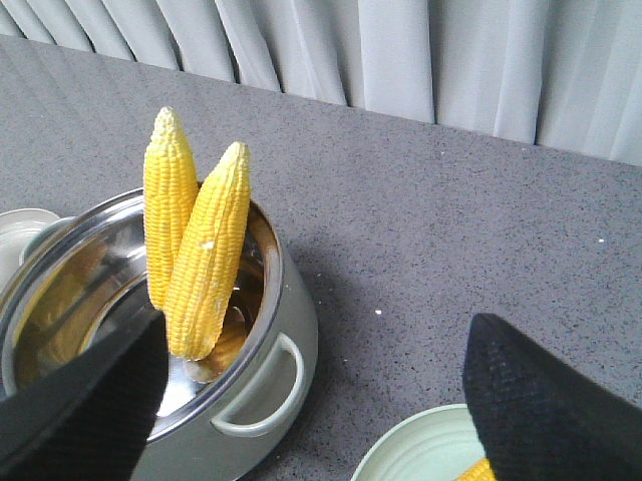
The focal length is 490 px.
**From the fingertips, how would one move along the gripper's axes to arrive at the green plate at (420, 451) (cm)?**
Shift 7.7 cm to the right, 22.6 cm down and 18.9 cm forward.

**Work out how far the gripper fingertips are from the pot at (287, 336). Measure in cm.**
About 23.8 cm from the pot at (287, 336).

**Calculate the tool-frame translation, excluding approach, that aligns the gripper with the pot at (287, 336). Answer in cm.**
The sideways and vertical offset from the gripper's axis to the pot at (287, 336) is 2.2 cm to the left and 13.0 cm down.

